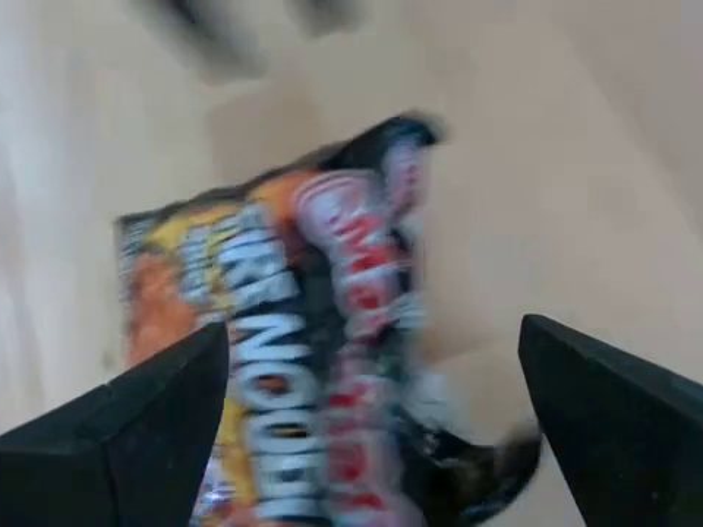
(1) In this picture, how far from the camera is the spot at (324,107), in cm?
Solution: 17.6 centimeters.
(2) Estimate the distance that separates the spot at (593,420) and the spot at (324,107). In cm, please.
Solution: 13.7 centimeters.
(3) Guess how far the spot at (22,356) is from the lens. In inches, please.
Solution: 6.7 inches.
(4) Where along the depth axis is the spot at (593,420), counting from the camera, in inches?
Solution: 3.3 inches.
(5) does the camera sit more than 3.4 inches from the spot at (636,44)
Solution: Yes.
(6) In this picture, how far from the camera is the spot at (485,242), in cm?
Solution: 15.0 centimeters.
